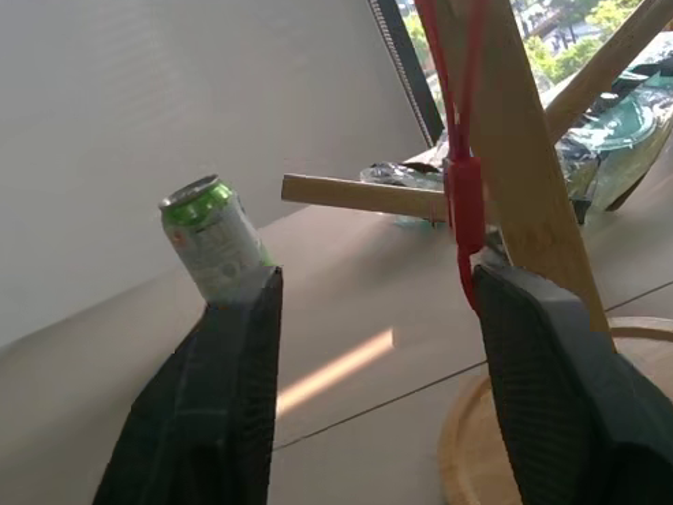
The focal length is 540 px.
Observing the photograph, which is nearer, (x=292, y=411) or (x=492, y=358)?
(x=492, y=358)

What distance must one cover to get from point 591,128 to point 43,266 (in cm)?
77.0

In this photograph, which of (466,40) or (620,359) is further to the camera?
(466,40)

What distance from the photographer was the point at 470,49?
0.423 feet

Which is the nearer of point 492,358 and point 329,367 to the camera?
point 492,358

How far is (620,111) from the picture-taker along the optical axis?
1.124 feet

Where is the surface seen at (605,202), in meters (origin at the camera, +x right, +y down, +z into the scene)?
(0.163, -0.030, 0.328)

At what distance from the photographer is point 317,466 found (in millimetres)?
272

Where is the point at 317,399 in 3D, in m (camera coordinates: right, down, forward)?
(-0.012, 0.089, 0.326)

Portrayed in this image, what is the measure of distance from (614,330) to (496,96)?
0.509ft

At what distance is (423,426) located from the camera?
0.262 metres

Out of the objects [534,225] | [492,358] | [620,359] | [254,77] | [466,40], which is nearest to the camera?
[620,359]

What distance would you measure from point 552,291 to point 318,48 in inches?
30.72

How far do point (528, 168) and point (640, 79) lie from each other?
0.801 ft

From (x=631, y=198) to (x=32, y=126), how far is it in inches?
31.41

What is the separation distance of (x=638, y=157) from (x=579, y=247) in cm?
21.9

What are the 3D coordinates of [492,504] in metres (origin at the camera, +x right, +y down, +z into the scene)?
(0.056, 0.091, 0.195)

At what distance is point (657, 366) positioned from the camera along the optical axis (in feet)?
0.720

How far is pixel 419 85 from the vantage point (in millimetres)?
824

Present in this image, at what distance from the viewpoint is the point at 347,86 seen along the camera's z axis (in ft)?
2.663

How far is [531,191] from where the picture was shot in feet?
0.523

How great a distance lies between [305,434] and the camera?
30.0cm

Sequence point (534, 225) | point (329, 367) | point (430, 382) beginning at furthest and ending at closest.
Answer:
point (329, 367) → point (430, 382) → point (534, 225)
